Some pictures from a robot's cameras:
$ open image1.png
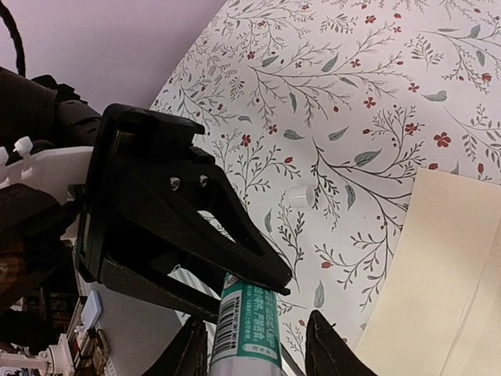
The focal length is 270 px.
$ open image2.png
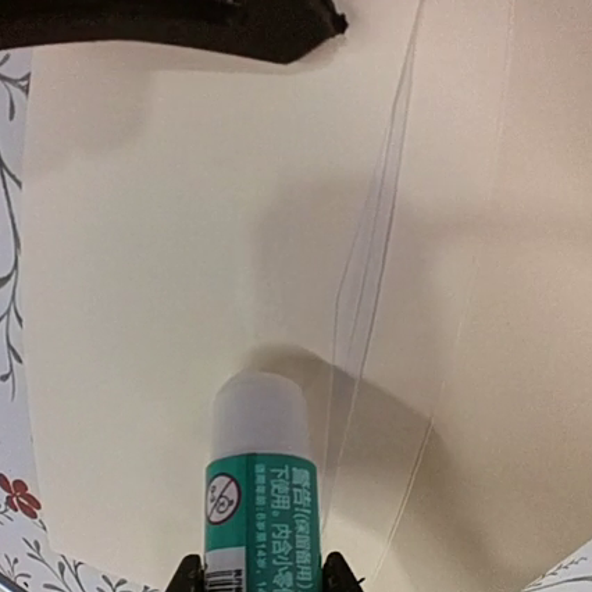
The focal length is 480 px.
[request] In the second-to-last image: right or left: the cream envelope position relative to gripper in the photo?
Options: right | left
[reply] right
